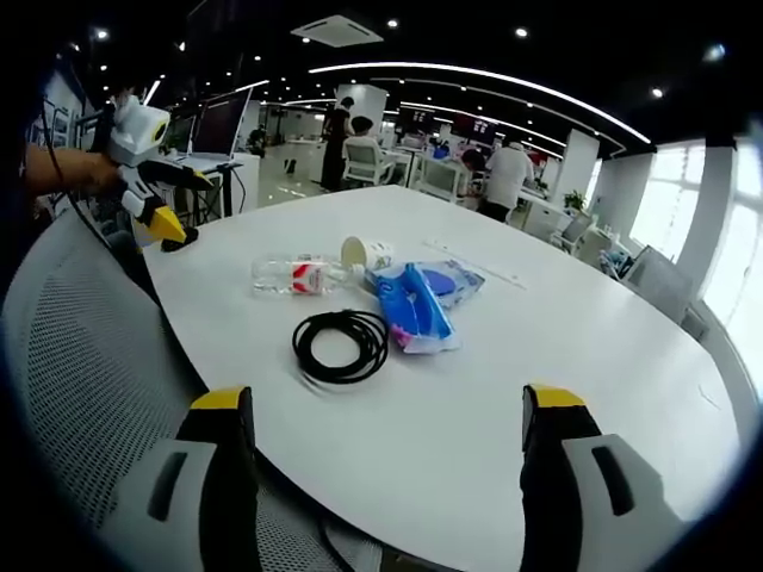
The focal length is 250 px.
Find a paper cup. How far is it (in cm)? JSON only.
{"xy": [374, 255], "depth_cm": 42.6}
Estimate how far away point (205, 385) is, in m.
0.21
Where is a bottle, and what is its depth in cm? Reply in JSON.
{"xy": [305, 273], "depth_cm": 35.8}
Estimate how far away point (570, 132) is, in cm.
361.8
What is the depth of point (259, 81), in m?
4.20
